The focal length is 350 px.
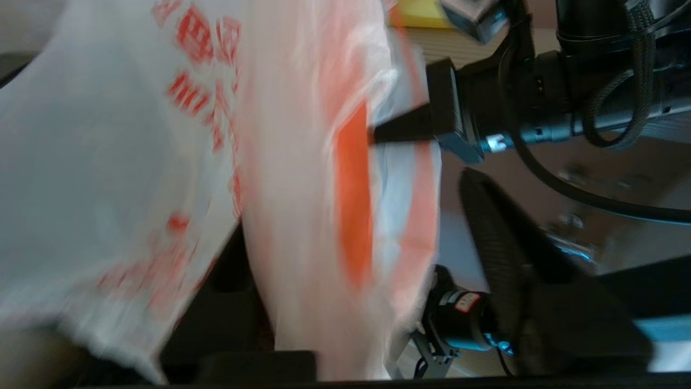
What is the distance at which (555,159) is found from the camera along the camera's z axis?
87.4cm
